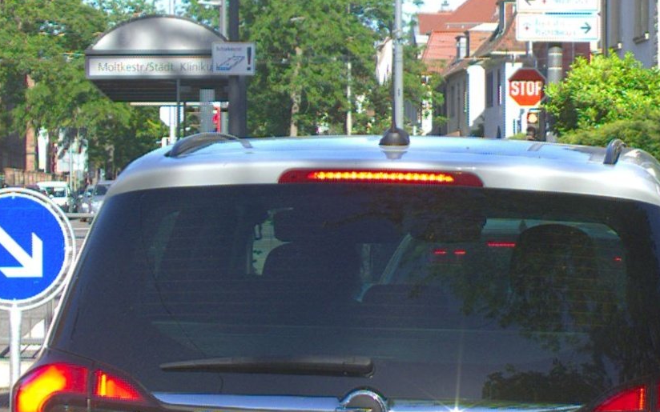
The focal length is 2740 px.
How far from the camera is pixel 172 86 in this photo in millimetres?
35611

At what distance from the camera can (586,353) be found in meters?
5.78

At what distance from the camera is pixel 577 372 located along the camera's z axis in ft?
19.2

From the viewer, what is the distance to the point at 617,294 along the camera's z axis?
5.89 metres

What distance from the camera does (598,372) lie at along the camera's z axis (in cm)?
581

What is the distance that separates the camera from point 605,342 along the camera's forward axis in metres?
5.76
